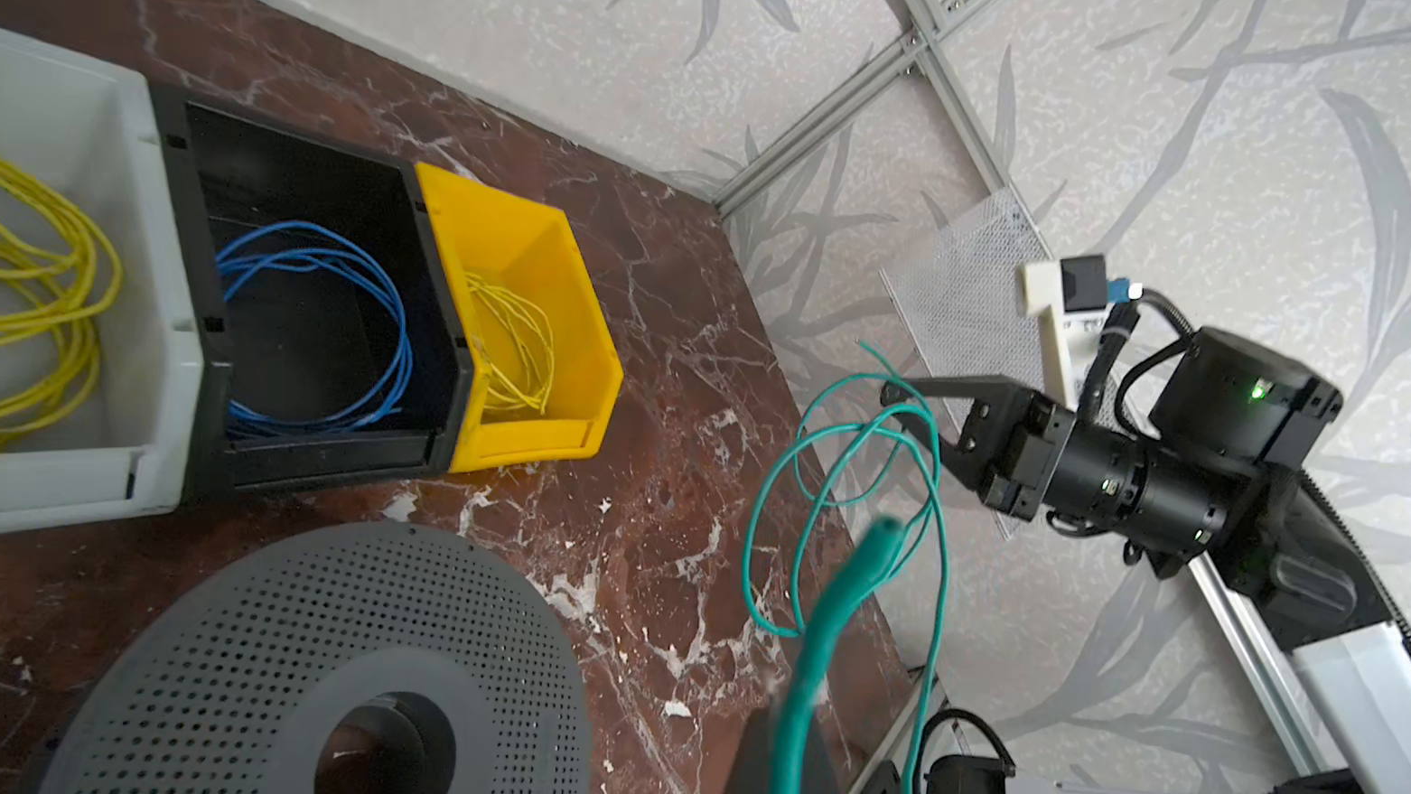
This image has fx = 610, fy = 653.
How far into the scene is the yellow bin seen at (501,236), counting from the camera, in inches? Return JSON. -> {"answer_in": 18.5}
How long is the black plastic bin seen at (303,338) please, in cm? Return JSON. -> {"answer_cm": 18.2}
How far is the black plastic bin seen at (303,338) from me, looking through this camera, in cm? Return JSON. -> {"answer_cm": 36.1}
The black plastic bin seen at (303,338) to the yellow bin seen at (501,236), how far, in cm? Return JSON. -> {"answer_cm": 15.2}
